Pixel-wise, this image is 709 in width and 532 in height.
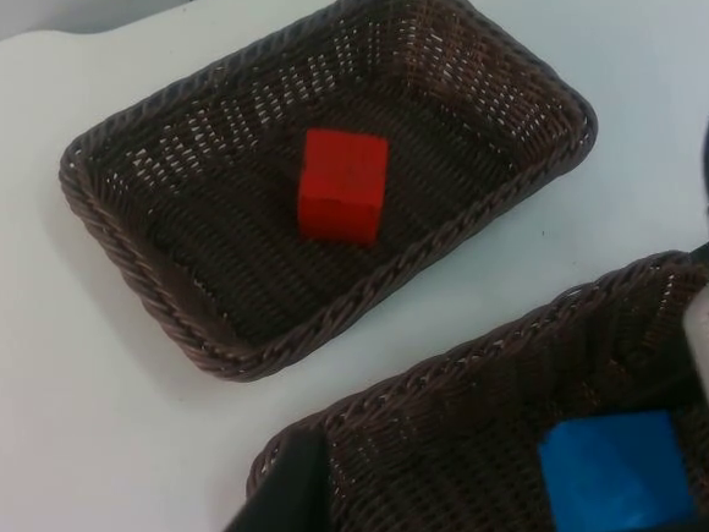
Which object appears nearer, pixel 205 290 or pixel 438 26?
pixel 205 290

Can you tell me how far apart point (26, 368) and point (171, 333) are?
0.12m

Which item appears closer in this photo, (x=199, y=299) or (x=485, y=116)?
(x=199, y=299)

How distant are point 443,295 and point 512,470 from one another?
118 mm

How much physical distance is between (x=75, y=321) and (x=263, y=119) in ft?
0.58

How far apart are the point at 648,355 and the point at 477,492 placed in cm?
13.7

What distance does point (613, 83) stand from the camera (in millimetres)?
583

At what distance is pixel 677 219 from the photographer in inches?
20.41

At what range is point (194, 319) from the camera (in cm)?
38.6

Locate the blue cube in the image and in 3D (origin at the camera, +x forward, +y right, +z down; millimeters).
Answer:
(615,473), at (353, 122, 97)

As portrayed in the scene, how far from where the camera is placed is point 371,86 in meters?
0.55

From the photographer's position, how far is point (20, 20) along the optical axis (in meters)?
0.57

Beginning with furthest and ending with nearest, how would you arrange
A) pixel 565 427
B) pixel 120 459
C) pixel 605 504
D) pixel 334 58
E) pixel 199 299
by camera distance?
pixel 334 58, pixel 199 299, pixel 120 459, pixel 565 427, pixel 605 504

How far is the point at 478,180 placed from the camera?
510mm

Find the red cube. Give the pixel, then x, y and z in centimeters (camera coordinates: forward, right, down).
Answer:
[342,186], at (43.4, -0.7, -4.6)

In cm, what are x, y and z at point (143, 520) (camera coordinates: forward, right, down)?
(39.9, -11.2, 13.5)

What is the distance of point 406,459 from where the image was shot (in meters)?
0.41

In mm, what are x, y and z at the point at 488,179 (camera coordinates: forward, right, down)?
(511, 91, -59)

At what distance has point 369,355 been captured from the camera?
1.490 feet
